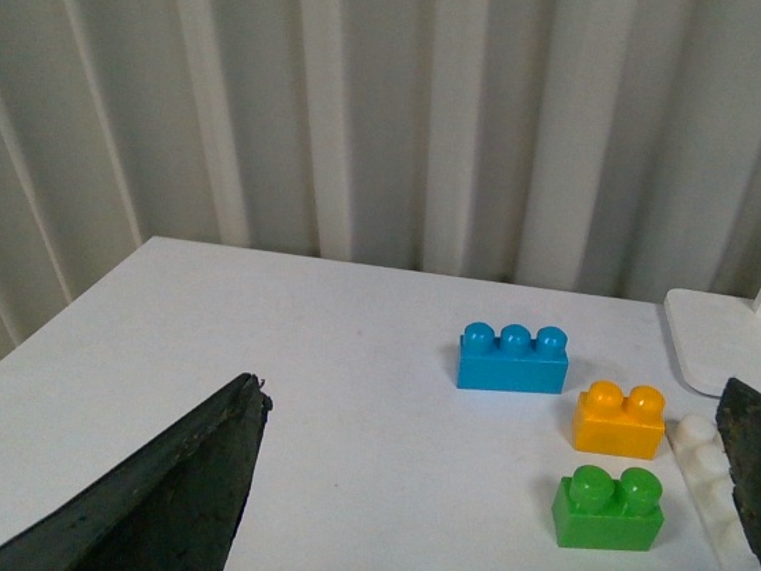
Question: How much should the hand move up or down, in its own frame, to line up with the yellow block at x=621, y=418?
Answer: 237 millimeters down.

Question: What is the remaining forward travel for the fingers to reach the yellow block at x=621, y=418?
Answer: 246 millimeters.

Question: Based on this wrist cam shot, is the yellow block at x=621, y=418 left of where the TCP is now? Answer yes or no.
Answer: No.

